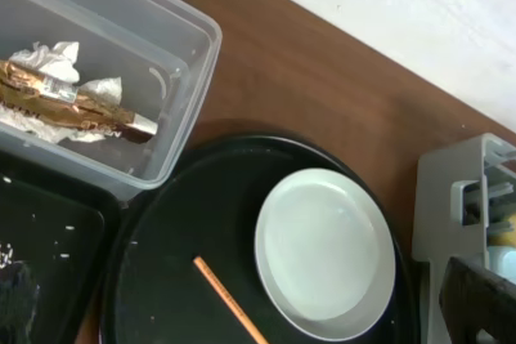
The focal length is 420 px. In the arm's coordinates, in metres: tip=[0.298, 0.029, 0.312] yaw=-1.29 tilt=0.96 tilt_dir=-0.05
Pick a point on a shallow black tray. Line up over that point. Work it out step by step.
Shallow black tray: pixel (169, 322)
Where the gripper would land: (88, 313)
Offset right in the image ≈ 0.076 m
Offset up in the image ≈ -0.006 m
Image right, in the arm's axes = (cos(yaw), sin(yaw)) = (cos(-1.29), sin(-1.29)) = (0.277, -0.961)
Image up, in the arm's axes = (-sin(yaw), cos(yaw)) = (0.961, 0.277)
Move = offset right · image right + offset up · image up = 0.076 · (0.277, -0.961) + (-0.006) · (0.961, 0.277) = (0.015, -0.075) m
Target = tip + move = (0.298, 0.029) + (0.015, -0.075) = (0.313, -0.046) m
Distance to move = √(0.015² + (-0.075)²) = 0.076 m
Lined up already (within 0.02 m)? 0.076 ≥ 0.02, so no
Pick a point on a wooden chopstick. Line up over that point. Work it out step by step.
Wooden chopstick: pixel (200, 263)
Where the gripper would land: (88, 313)
Offset right in the image ≈ 0.103 m
Offset up in the image ≈ 0.049 m
Image right, in the arm's axes = (cos(yaw), sin(yaw)) = (cos(-1.29), sin(-1.29)) = (0.277, -0.961)
Image up, in the arm's axes = (-sin(yaw), cos(yaw)) = (0.961, 0.277)
Move = offset right · image right + offset up · image up = 0.103 · (0.277, -0.961) + 0.049 · (0.961, 0.277) = (0.076, -0.085) m
Target = tip + move = (0.298, 0.029) + (0.076, -0.085) = (0.374, -0.056) m
Distance to move = √(0.076² + (-0.085)²) = 0.114 m
Lined up already (within 0.02 m)? 0.114 ≥ 0.02, so no
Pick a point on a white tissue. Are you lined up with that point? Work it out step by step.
White tissue: pixel (52, 62)
Where the gripper would land: (88, 313)
Offset right in the image ≈ -0.068 m
Offset up in the image ≈ 0.209 m
Image right, in the arm's axes = (cos(yaw), sin(yaw)) = (cos(-1.29), sin(-1.29)) = (0.277, -0.961)
Image up, in the arm's axes = (-sin(yaw), cos(yaw)) = (0.961, 0.277)
Move = offset right · image right + offset up · image up = -0.068 · (0.277, -0.961) + 0.209 · (0.961, 0.277) = (0.182, 0.123) m
Target = tip + move = (0.298, 0.029) + (0.182, 0.123) = (0.480, 0.152) m
Distance to move = √(0.182² + 0.123²) = 0.220 m
Lined up (within 0.02 m)? 0.220 ≥ 0.02, so no
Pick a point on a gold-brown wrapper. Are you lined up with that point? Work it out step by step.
Gold-brown wrapper: pixel (31, 93)
Where the gripper would land: (88, 313)
Offset right in the image ≈ -0.078 m
Offset up in the image ≈ 0.176 m
Image right, in the arm's axes = (cos(yaw), sin(yaw)) = (cos(-1.29), sin(-1.29)) = (0.277, -0.961)
Image up, in the arm's axes = (-sin(yaw), cos(yaw)) = (0.961, 0.277)
Move = offset right · image right + offset up · image up = -0.078 · (0.277, -0.961) + 0.176 · (0.961, 0.277) = (0.148, 0.124) m
Target = tip + move = (0.298, 0.029) + (0.148, 0.124) = (0.446, 0.153) m
Distance to move = √(0.148² + 0.124²) = 0.193 m
Lined up (within 0.02 m)? 0.193 ≥ 0.02, so no
